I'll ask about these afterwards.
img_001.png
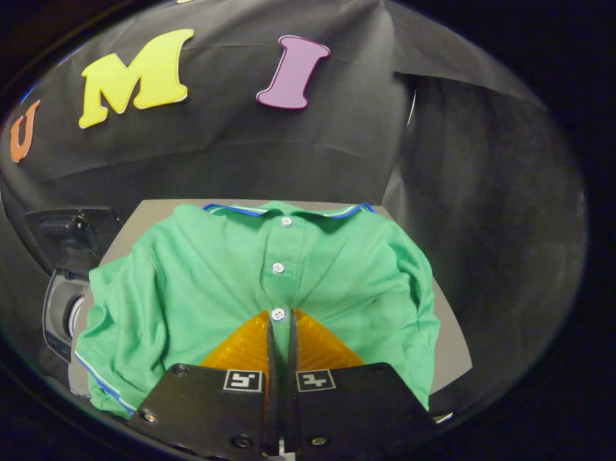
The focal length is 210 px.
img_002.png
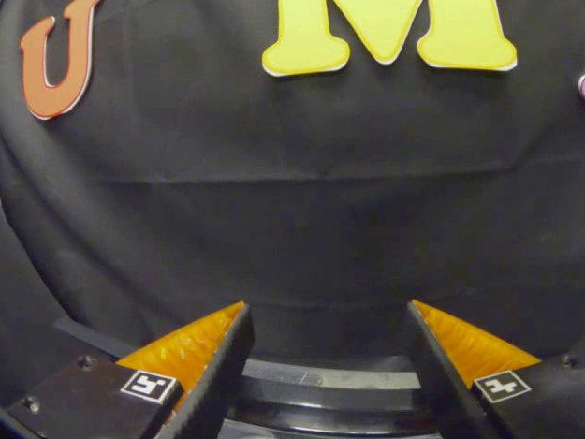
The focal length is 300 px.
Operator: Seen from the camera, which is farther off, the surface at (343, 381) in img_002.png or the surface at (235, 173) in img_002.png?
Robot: surface at (235, 173) in img_002.png
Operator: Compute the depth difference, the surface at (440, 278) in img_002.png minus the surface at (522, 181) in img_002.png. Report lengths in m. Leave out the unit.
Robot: 0.130
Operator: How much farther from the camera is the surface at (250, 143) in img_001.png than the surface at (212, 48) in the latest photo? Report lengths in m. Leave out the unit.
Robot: 0.157
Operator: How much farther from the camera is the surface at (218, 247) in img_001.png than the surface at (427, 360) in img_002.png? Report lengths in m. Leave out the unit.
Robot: 0.051
